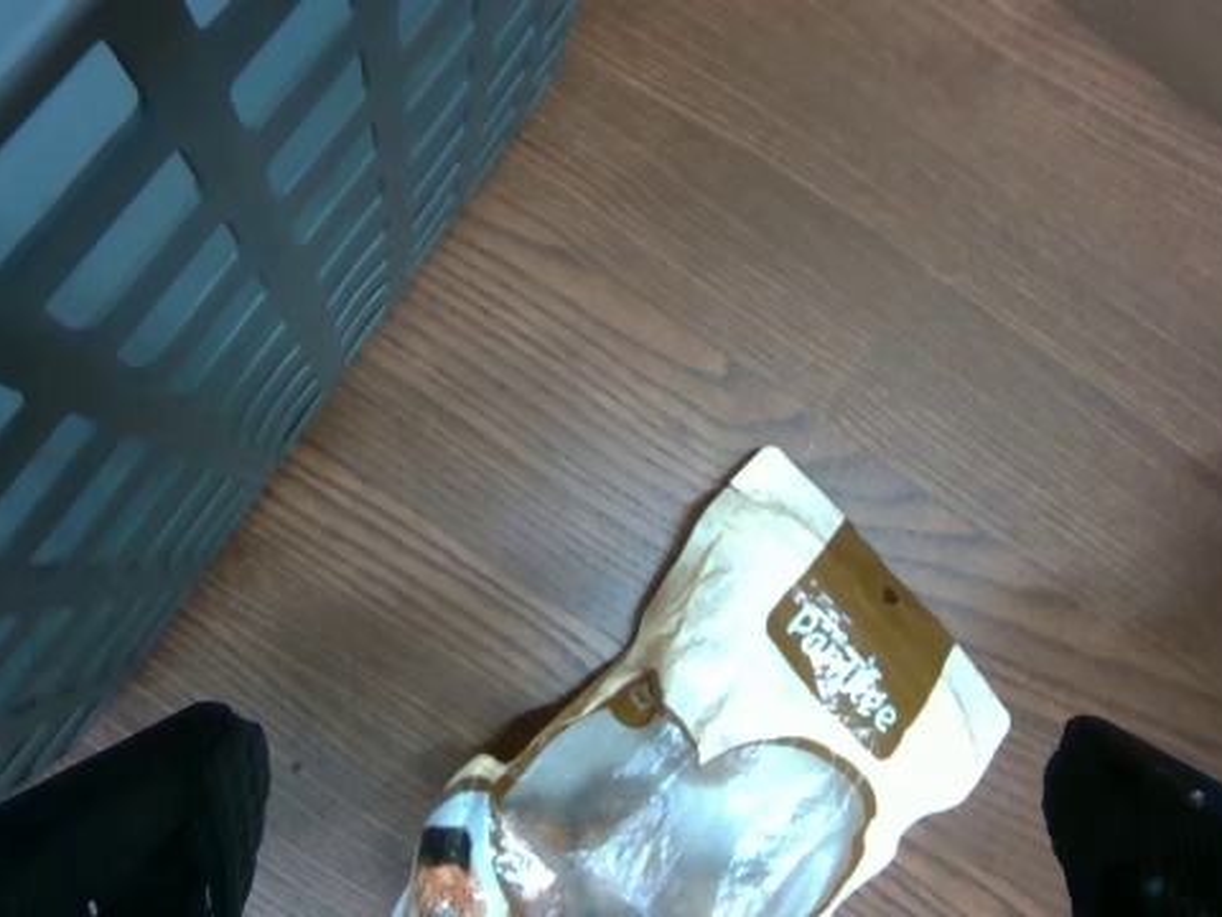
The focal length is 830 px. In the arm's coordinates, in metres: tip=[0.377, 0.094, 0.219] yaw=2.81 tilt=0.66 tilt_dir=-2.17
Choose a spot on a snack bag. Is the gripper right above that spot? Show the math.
Snack bag: pixel (790, 724)
Where the gripper would land: (525, 651)
Error right in the image: about 0.092 m
Error up in the image: about -0.024 m
Image right, in the arm's axes = (cos(yaw), sin(yaw)) = (cos(2.81), sin(2.81)) = (-0.946, 0.326)
Image up, in the arm's axes = (-sin(yaw), cos(yaw)) = (-0.326, -0.946)
Move = error right * image right + error up * image up = 0.092 * (-0.946, 0.326) + (-0.024) * (-0.326, -0.946) = (-0.079, 0.053) m
Target = tip + move = (0.377, 0.094) + (-0.079, 0.053) = (0.298, 0.147) m
Distance to move = sqrt((-0.079)^2 + 0.053^2) = 0.095 m
Lined up (within 0.02 m)? 0.095 >= 0.02, so no
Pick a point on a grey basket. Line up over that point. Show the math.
Grey basket: pixel (128, 258)
Where the gripper would land: (525, 651)
Error right in the image: about -0.068 m
Error up in the image: about 0.062 m
Image right, in the arm's axes = (cos(yaw), sin(yaw)) = (cos(2.81), sin(2.81)) = (-0.946, 0.326)
Image up, in the arm's axes = (-sin(yaw), cos(yaw)) = (-0.326, -0.946)
Move = error right * image right + error up * image up = -0.068 * (-0.946, 0.326) + 0.062 * (-0.326, -0.946) = (0.044, -0.081) m
Target = tip + move = (0.377, 0.094) + (0.044, -0.081) = (0.421, 0.013) m
Distance to move = sqrt(0.044^2 + (-0.081)^2) = 0.092 m
Lined up before moving (within 0.02 m)? 0.092 >= 0.02, so no
